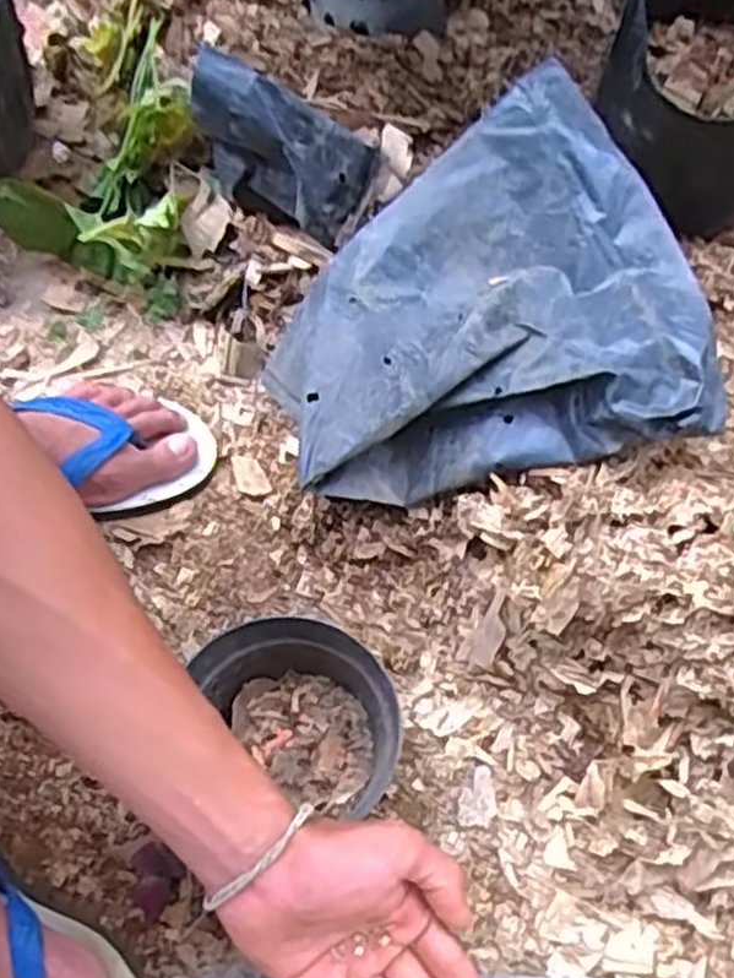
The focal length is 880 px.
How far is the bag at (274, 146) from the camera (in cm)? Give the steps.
Opposite edges: (190, 97), (370, 205)
Physical size ~ 14.9 cm
Size in pixels = sqrt((370 - 190)**2 + (205 - 97)**2) = 210 px
Distance from the camera = focal length * physical size / size in pixels = 880 * 14.9 / 210 = 62.4 cm
